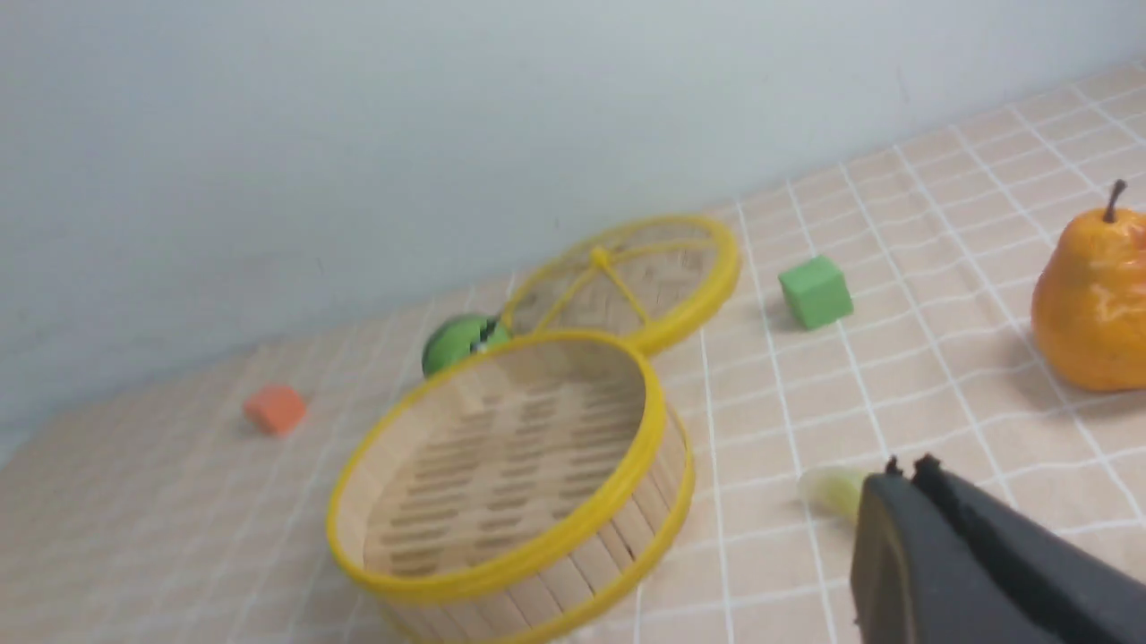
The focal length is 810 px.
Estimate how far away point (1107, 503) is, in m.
0.38
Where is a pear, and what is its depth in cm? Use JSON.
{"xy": [1087, 303], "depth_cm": 39.0}
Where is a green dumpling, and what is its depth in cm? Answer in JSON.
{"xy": [826, 489], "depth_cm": 43.0}
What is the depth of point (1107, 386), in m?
0.41
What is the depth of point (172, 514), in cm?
73.5
